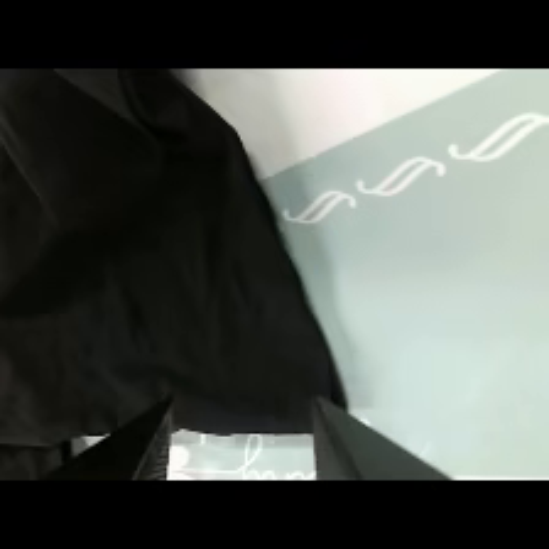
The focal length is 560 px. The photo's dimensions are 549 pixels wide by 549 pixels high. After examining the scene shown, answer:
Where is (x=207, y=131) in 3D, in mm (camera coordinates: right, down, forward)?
(-14, -76, 245)

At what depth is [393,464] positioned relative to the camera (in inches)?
5.47

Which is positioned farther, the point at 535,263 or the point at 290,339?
the point at 290,339

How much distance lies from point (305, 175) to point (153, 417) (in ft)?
0.38

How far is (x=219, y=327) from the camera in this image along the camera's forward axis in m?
0.27

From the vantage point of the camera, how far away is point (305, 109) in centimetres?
21.8

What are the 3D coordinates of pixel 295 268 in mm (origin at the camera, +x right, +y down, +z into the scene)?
(25, -16, 246)

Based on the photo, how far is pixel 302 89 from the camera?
21.6cm

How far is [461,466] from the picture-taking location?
0.735 ft

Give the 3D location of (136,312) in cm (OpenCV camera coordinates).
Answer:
(-5.5, 0.4, 30.1)

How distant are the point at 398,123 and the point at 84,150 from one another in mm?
154

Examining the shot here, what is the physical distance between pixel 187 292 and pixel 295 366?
2.57 inches

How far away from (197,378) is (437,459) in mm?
122

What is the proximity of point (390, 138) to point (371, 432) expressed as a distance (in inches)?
4.12

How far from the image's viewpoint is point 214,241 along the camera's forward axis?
26.1 cm

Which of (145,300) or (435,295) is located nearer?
(435,295)

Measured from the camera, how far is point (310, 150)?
0.729 ft

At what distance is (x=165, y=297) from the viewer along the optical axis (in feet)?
0.94

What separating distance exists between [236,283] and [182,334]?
47 mm

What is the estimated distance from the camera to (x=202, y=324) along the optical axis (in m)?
0.28

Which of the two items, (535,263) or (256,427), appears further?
(256,427)
